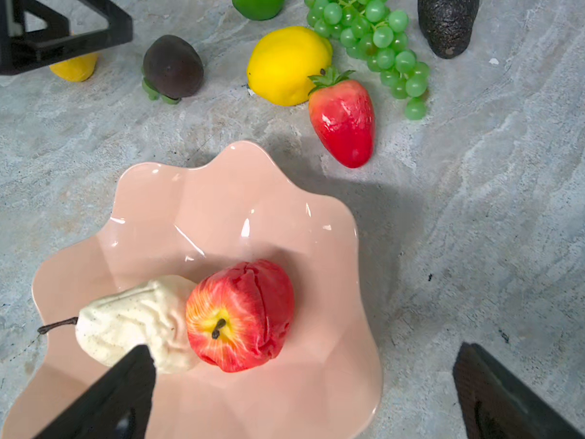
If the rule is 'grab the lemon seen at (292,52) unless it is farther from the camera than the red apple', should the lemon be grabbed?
No
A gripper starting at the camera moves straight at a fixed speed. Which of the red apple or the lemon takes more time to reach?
The lemon
